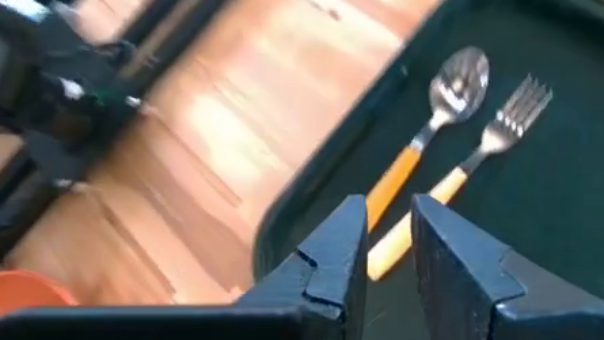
> What is the lateral distance, with direction, from the gripper tips to the spoon at (459, 83), in mm?
79 mm right
> How far is the fork from the end of the gripper fingers, in mm?
287 mm
> Along the gripper's pointing direction, would the spoon at (459, 83) lie beyond a 480 mm advance?
nope
